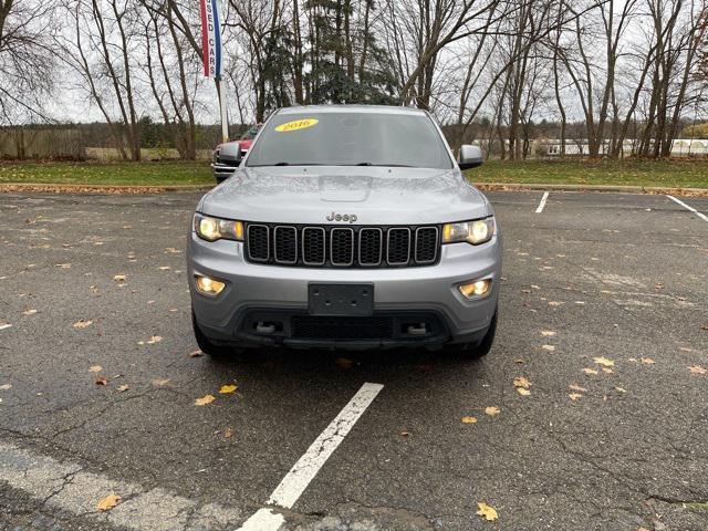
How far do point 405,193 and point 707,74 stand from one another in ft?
107

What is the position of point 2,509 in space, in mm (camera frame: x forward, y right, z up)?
(2232, -1464, -1017)

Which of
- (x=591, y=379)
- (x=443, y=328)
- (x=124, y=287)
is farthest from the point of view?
(x=124, y=287)

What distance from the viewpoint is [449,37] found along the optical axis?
2245 cm

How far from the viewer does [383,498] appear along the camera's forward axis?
2338 millimetres

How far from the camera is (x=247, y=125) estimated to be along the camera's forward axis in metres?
35.2

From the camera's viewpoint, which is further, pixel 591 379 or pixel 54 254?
pixel 54 254

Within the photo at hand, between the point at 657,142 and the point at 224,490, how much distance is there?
35735 millimetres

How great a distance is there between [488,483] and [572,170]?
2107cm

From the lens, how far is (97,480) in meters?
2.44

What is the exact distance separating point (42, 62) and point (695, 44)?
32630 mm

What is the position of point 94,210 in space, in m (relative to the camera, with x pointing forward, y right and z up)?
(10.91, -5.29, 1.12)

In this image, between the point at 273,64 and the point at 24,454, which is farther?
the point at 273,64

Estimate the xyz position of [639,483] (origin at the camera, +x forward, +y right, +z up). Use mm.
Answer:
(2447, 1307, -998)

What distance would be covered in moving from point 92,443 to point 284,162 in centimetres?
234

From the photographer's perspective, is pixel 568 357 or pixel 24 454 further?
pixel 568 357

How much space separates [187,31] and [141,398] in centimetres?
2282

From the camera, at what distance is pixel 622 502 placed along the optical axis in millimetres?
2318

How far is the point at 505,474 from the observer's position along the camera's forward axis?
8.25 feet

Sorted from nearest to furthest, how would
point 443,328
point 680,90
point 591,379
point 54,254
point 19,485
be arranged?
1. point 19,485
2. point 443,328
3. point 591,379
4. point 54,254
5. point 680,90

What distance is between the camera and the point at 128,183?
1538cm

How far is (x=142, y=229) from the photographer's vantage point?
8781mm

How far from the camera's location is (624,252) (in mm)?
7355
